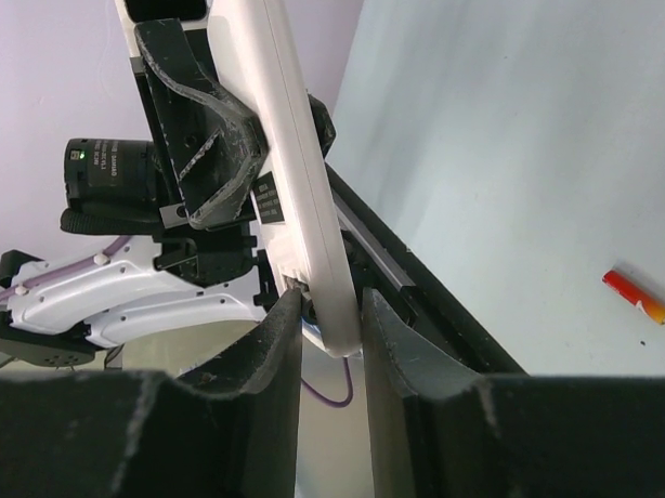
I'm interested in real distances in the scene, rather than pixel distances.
Between the spot at pixel 538,145 and the spot at pixel 402,26, the distance is 276 millimetres.
The spot at pixel 378,140 and the spot at pixel 194,74 are 398 millimetres apart.
As the crow flies, the spot at pixel 192,61 to the spot at pixel 343,9 is 523 millimetres.
Judging by eye, the spot at pixel 192,61 is 194 millimetres from the camera.
Of the spot at pixel 194,74 and the spot at pixel 402,26, the more remote from the camera is the spot at pixel 402,26.
From the lens, the spot at pixel 378,140 is about 561 millimetres away.
